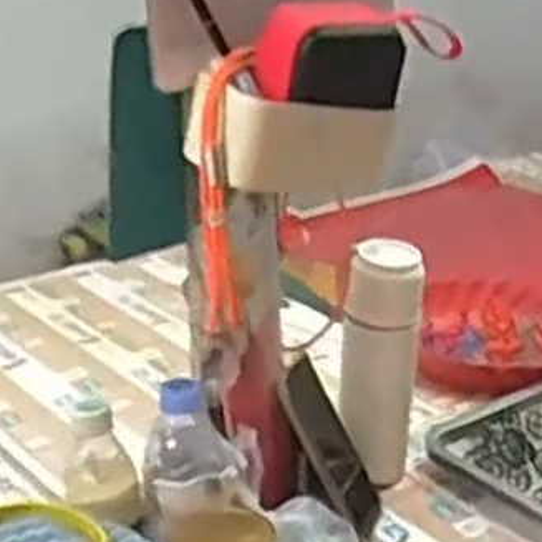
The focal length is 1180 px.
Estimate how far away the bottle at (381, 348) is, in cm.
107.2
